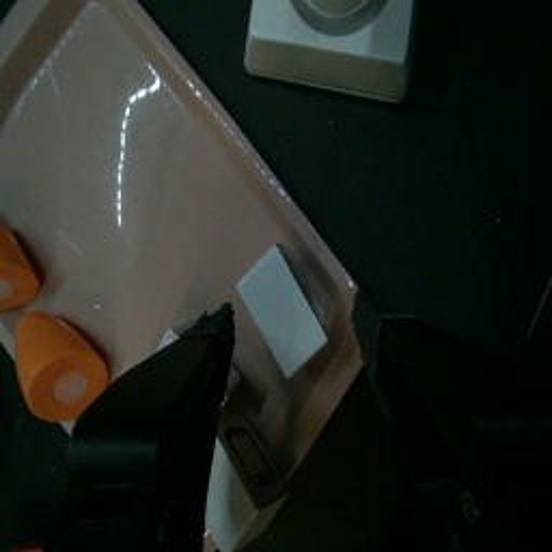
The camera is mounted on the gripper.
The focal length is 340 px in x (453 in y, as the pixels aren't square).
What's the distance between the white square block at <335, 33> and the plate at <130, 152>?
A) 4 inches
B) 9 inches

A

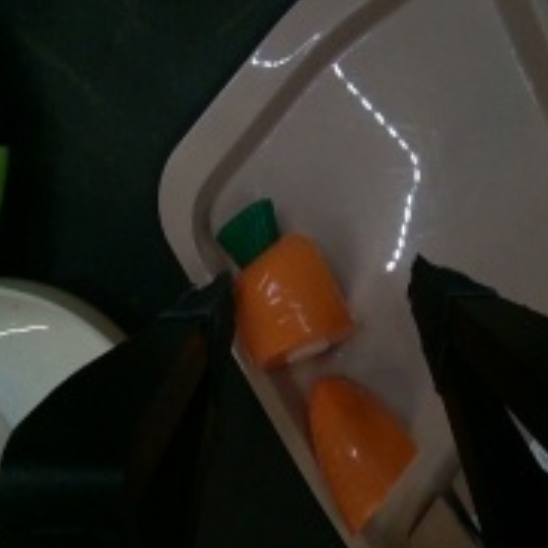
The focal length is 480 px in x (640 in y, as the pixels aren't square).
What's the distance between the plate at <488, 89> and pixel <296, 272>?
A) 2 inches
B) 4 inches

B

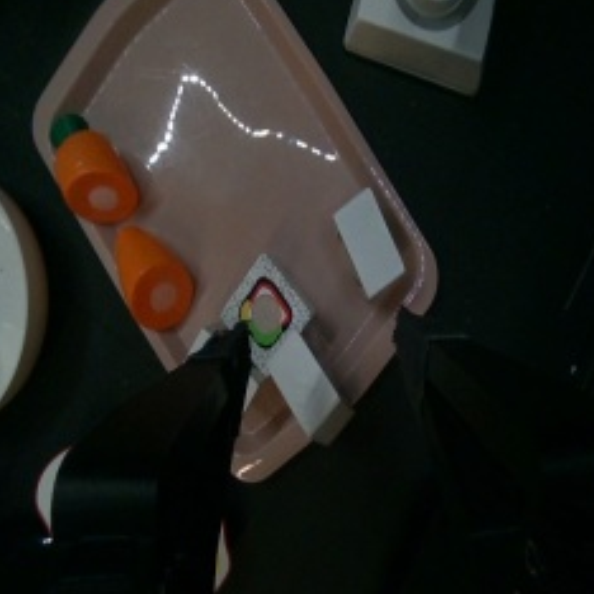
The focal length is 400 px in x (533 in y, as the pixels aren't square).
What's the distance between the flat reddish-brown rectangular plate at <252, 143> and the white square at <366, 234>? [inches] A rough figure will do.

3 inches

